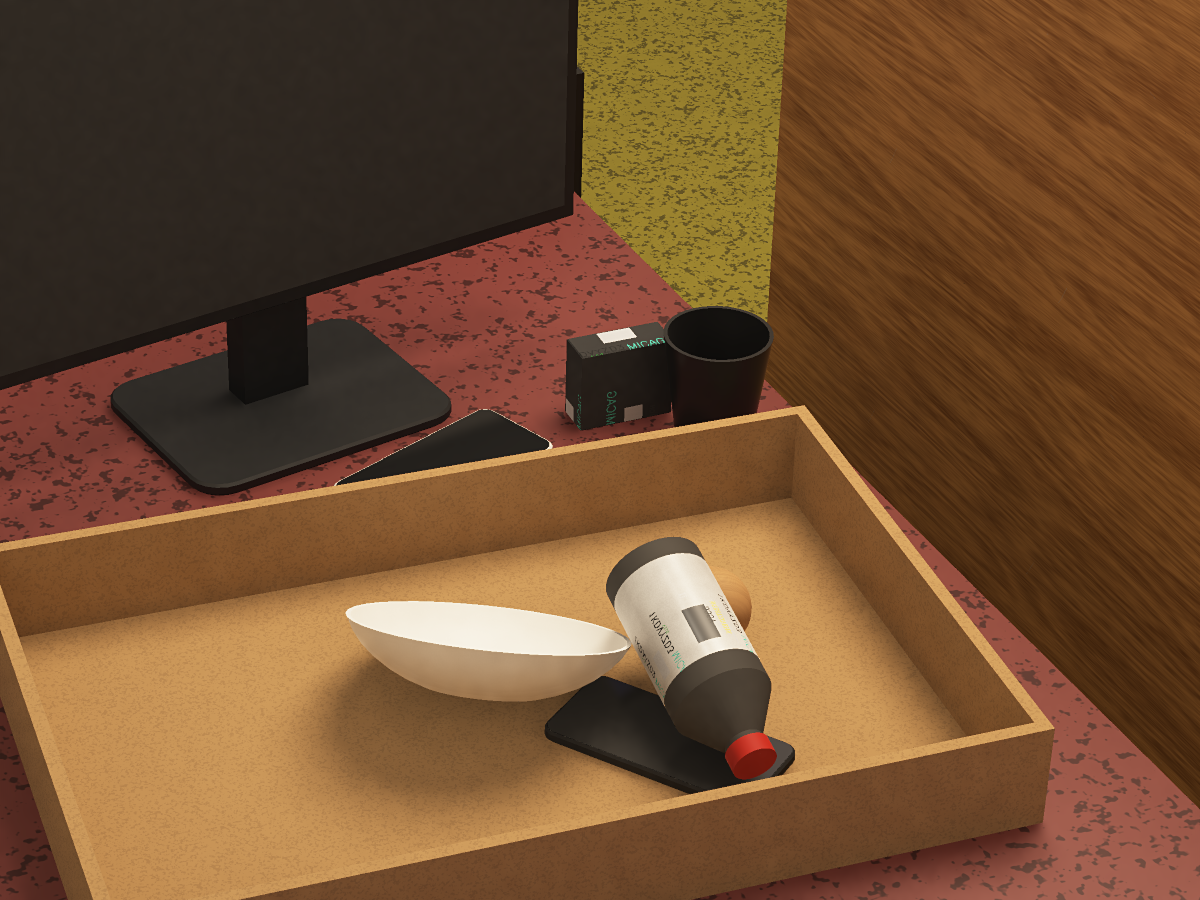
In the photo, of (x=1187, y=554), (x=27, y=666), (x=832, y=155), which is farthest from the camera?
(x=832, y=155)

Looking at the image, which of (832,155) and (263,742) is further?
(832,155)

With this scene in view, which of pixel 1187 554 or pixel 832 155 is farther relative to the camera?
pixel 832 155

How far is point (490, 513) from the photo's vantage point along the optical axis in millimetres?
2250

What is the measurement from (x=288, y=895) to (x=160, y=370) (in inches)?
28.19

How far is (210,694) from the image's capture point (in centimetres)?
212.0

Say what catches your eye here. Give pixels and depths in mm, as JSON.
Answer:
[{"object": "cup", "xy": [716, 363], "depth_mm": 2330}, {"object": "bottle", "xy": [695, 651], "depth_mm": 2039}]

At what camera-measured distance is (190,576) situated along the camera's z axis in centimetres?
219.0

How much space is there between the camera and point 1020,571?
2.607 meters

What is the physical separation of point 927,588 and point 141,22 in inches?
25.88

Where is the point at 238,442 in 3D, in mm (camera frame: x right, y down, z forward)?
(-267, -6, 2368)

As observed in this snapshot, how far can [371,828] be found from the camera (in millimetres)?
2007

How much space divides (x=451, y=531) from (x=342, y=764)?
0.244 meters

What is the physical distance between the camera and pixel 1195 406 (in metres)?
2.325

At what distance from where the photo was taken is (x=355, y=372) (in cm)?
245.6

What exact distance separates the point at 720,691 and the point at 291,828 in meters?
0.283

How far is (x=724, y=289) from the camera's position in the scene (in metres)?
4.206

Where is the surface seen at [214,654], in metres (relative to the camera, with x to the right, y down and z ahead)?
(-0.259, 0.138, 2.157)
